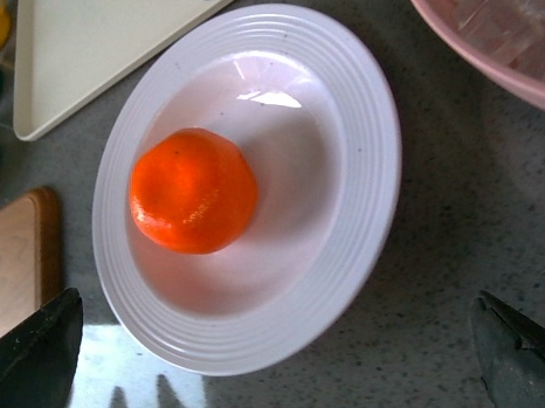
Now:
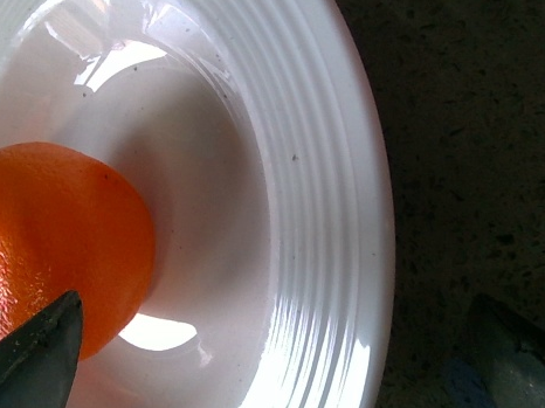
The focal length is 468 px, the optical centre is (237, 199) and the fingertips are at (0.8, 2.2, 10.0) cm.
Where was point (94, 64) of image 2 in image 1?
[235, 97]
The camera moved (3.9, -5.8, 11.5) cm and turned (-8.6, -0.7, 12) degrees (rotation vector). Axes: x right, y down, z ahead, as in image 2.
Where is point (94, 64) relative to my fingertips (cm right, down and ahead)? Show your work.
In image 1: (235, 97)
Lens distortion: small
Corrected for the turn = (235, 97) rotated by (8.6, 0.7, -12) degrees = (211, 23)
Shift in x = 211 − 94 = 117 px
Pixels from centre = 211 − 237 = -26 px
Depth = (focal length × move right − pixels from centre × move ahead) ÷ shift = (468 × 3.9 − (-26) × 11.5) ÷ 117 = (1825.2 − (-299)) ÷ 117 = 2124.2 ÷ 117 = 18.2 cm
Right of the camera = (x − centre x) × depth ÷ focal length = (94 − 237) × 18.2 ÷ 468 = -5.6 cm
Down from the camera = (y − centre y) × depth ÷ focal length = (64 − 199) × 18.2 ÷ 468 = -5.2 cm
From the fingertips = (right, down, depth) − fingertips = (-5.6, -5.2, 18.2) − (0.8, 2.2, 10.0) = (-6.4, -7.4, 8.2) cm
Would the fingertips close on that exact spot? no
